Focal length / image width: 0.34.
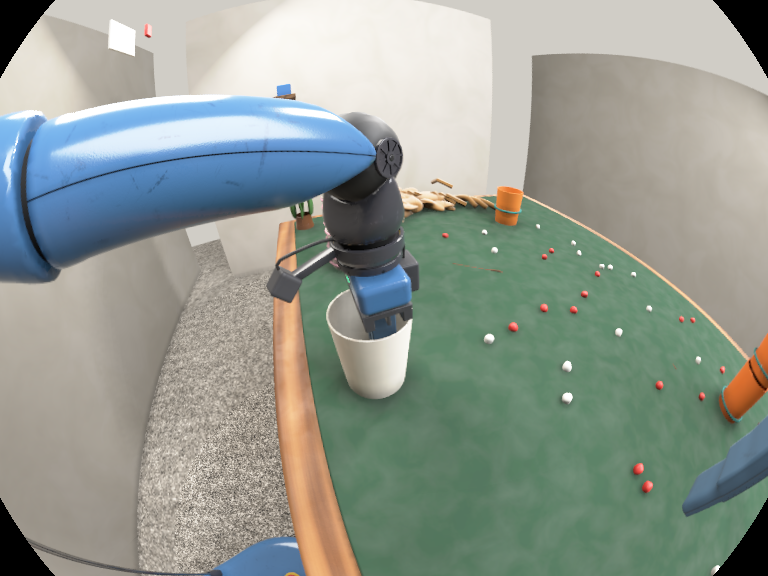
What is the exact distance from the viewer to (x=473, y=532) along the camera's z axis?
0.192 m

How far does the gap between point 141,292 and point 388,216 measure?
1.824 meters

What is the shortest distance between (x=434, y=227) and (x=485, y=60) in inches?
81.36

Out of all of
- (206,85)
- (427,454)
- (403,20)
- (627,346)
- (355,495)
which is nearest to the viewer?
(355,495)

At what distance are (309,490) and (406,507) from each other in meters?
0.120

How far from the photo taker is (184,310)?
5.583 feet

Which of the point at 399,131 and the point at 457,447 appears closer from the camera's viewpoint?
the point at 457,447

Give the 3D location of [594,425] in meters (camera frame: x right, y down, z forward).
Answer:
(0.317, 0.207, 0.269)

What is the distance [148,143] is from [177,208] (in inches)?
1.33

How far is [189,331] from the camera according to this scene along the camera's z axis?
151.0 centimetres

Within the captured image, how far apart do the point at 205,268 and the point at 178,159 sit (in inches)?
108.75

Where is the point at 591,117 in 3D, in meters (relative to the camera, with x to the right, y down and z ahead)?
(2.183, -1.793, 1.741)

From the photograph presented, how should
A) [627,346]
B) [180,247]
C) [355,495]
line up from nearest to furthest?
[355,495]
[627,346]
[180,247]

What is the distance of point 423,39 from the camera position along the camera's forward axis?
1.383 m

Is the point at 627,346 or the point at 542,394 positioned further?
the point at 627,346

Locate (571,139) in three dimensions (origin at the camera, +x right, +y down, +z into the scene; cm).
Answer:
(211.7, -167.7, 211.3)

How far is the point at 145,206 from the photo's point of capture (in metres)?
0.074

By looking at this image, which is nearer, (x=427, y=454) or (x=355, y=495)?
(x=355, y=495)

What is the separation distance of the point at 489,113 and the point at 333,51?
1.438m

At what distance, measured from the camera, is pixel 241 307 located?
172.0 cm

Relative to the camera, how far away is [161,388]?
110.3 cm

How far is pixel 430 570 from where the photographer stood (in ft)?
0.524

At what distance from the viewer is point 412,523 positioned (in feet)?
0.690
